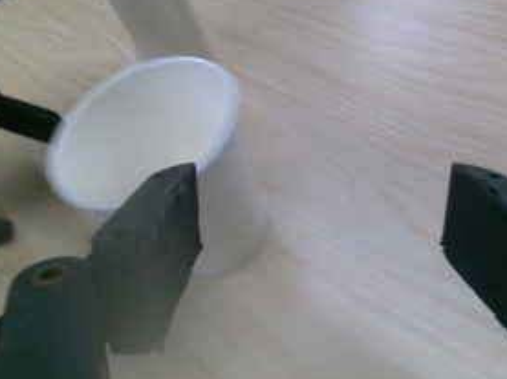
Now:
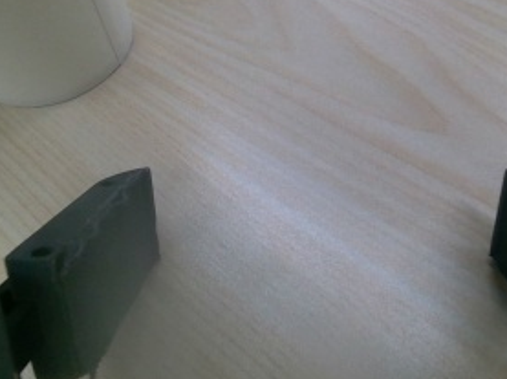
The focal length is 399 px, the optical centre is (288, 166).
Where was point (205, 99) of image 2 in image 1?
[318, 266]
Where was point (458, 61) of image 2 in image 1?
hidden
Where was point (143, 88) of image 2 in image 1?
[279, 260]
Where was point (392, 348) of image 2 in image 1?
out of view
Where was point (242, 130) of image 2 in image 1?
[343, 287]
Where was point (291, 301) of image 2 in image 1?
out of view
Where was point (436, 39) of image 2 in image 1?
hidden
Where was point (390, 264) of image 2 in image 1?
out of view
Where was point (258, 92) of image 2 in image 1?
[350, 259]
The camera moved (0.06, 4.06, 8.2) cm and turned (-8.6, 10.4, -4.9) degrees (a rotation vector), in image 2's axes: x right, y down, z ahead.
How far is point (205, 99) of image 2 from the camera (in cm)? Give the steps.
Match in image 1: (318, 266)
Lens distortion: small
With the camera's turn undone = (318, 266) rotated by (8.6, -10.4, 4.9) degrees = (240, 203)
Disparity in y = 203 - 99 = 104 px
Pixels from centre = 203 - 166 = 37 px
Depth = (focal length * move down - pixels from centre * move ahead) / disparity = (399 * 4.06 - 37 * 8.2) / 104 = (1619.94 - 303.4) / 104 = 1316.54 / 104 = 12.7 cm
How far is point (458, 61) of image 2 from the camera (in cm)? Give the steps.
Match in image 1: hidden, so can't triangulate
Depth by eye: about 13.2 cm
